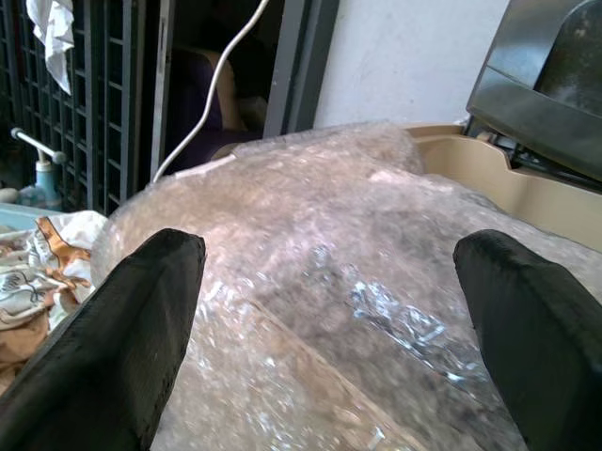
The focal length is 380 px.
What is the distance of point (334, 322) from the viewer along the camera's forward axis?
0.392 feet

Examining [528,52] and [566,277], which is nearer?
[566,277]

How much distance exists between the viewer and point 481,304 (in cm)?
9.0

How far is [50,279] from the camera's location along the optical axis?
0.463 m

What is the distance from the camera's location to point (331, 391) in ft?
0.358

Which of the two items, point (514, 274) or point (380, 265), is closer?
point (514, 274)

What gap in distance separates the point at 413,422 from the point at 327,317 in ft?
0.122

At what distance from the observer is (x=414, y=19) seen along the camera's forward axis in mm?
633

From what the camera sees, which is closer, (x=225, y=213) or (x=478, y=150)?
(x=225, y=213)

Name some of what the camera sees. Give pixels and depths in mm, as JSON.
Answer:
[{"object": "bubble wrap", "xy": [320, 283], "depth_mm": 128}]

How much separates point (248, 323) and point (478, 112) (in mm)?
392

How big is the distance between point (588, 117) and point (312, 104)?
0.516 m

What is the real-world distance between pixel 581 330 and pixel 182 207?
0.161 meters

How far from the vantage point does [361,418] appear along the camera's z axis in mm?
104

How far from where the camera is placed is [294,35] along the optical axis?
72.3cm

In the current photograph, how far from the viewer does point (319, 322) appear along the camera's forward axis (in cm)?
12.1

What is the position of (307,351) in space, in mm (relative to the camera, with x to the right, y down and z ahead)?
(2, 39, 115)

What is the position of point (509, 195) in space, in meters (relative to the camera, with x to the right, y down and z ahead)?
(0.218, -0.026, 0.404)
